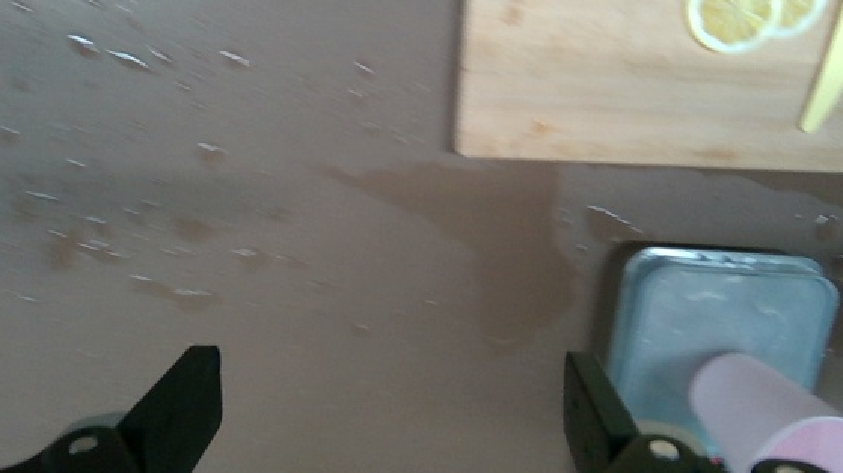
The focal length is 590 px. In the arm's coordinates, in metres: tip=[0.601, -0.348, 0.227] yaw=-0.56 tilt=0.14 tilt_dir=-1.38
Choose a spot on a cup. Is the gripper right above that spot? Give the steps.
Cup: at (759, 416)
Spot straight below the gripper: (381, 191)
Offset right in the picture ≈ 0.211 m
Offset up in the picture ≈ -0.119 m
Picture right, in the arm's axes = (cos(yaw), sin(yaw)) = (cos(-0.56), sin(-0.56)) = (0.847, -0.531)
Picture up, in the arm's axes = (-sin(yaw), cos(yaw)) = (0.531, 0.847)
Move = offset right · picture right + offset up · picture up = 0.211 · (0.847, -0.531) + (-0.119) · (0.531, 0.847) = (0.116, -0.213) m
Target = tip + move = (0.601, -0.348) + (0.116, -0.213) = (0.717, -0.561) m
Length of the move = √(0.116² + (-0.213)²) = 0.243 m
Lined up (within 0.02 m)? 0.243 ≥ 0.02, so no
